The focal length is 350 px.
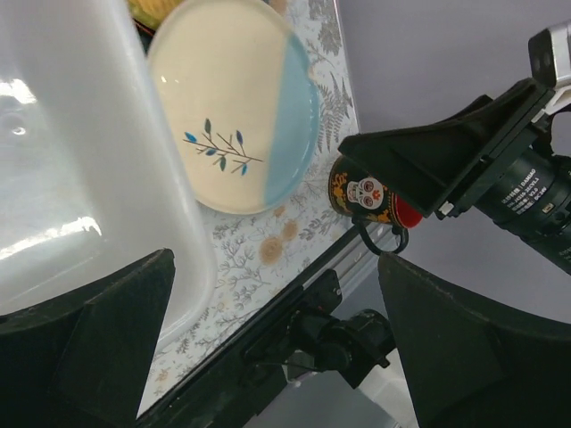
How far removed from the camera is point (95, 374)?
3.45 inches

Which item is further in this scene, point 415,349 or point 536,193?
point 536,193

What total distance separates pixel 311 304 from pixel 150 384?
9.80 inches

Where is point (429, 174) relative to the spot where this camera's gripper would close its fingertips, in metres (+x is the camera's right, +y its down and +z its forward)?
(0.104, -0.047, 0.086)

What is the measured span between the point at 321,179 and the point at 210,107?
0.233m

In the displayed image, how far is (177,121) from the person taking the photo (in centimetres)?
29.9

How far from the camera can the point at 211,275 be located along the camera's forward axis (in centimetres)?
24.9

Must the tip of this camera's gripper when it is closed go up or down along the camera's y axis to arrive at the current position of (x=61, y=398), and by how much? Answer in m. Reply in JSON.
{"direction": "down", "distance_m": 0.021}

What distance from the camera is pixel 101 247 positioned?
0.314m

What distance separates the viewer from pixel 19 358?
2.45 inches

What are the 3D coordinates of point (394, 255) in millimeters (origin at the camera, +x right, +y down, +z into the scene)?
(45, 15, 134)

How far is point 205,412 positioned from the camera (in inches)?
16.85

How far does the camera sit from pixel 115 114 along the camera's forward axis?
0.694 ft

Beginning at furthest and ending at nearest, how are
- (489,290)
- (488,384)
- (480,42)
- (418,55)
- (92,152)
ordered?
(489,290), (418,55), (480,42), (92,152), (488,384)

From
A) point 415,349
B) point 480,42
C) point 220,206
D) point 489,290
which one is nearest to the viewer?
point 415,349

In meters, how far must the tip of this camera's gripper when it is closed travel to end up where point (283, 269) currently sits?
0.339

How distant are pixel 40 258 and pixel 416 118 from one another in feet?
1.639

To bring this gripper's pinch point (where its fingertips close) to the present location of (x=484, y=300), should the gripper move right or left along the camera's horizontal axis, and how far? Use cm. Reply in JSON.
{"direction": "right", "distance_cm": 5.6}

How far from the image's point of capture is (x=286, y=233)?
477mm

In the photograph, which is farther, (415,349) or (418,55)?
(418,55)

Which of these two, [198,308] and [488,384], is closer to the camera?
[488,384]

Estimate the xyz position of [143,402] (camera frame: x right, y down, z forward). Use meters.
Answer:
(-0.143, 0.196, 0.367)

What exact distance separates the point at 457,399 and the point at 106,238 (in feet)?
1.009

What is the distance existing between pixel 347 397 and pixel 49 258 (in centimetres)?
57.6

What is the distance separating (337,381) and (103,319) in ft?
2.012

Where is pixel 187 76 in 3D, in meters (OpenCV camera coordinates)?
(-0.078, -0.121, 0.299)

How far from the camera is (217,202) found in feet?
1.097
